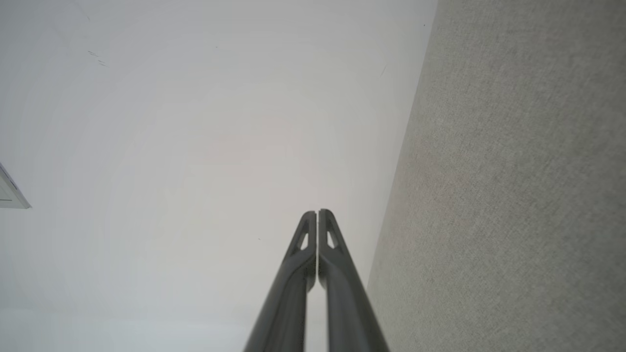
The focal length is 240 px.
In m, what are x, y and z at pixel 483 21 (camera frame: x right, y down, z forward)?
(0.146, -0.131, 0.197)

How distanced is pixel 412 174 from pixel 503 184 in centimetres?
16.2

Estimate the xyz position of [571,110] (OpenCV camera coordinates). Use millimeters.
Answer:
(141, -35, 124)

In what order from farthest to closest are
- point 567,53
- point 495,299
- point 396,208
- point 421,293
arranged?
1. point 396,208
2. point 421,293
3. point 495,299
4. point 567,53

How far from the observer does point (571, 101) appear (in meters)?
0.124

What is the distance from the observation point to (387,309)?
42.3 centimetres

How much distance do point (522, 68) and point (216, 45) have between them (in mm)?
446

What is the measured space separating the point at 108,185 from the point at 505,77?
694mm

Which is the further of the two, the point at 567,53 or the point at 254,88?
the point at 254,88

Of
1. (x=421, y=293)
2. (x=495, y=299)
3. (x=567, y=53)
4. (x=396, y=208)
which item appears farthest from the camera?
(x=396, y=208)

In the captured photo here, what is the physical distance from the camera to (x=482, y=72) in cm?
19.7

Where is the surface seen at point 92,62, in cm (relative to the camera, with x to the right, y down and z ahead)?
(-40.7, -21.1, 42.8)

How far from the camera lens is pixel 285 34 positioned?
1.402ft

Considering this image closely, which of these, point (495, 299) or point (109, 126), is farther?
point (109, 126)

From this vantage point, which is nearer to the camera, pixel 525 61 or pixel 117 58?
pixel 525 61

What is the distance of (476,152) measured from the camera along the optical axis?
0.201m

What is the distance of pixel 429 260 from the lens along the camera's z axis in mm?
271

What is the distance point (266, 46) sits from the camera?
43.3cm

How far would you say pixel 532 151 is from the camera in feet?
0.485

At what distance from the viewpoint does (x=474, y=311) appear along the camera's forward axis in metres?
0.195

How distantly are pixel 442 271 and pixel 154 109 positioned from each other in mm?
544

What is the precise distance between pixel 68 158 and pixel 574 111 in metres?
0.759

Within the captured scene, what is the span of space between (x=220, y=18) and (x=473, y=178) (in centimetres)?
45.8
